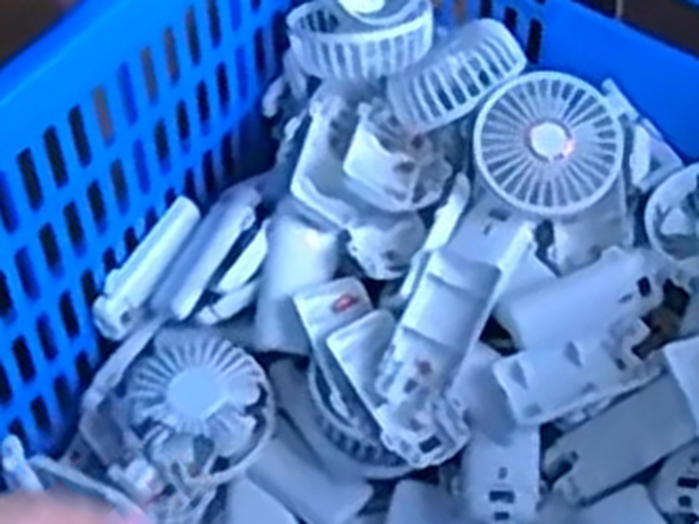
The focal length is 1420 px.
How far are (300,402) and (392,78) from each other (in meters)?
0.202

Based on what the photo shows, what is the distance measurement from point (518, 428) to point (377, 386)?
3.25 inches

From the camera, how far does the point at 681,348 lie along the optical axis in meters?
0.772

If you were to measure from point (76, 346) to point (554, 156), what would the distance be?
0.305 metres

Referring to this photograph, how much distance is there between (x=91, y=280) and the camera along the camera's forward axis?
0.836m

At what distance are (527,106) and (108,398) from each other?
30.3cm

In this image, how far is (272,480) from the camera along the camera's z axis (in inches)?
32.82

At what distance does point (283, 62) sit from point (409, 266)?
0.162 metres

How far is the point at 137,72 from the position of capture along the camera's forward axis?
30.73 inches

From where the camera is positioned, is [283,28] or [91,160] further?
[283,28]

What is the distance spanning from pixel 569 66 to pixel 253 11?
0.635 ft

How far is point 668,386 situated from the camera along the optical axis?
30.24 inches

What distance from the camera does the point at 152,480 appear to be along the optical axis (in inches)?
32.27

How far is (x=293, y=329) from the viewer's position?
2.716 ft

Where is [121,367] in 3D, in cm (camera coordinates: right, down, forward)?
(-13.6, 6.3, 87.1)

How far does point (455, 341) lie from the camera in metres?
0.803

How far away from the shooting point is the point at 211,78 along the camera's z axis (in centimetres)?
85.1

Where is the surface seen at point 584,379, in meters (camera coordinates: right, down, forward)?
(0.131, 0.066, 0.788)

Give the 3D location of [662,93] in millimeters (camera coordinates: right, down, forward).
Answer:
(185, -100, 828)
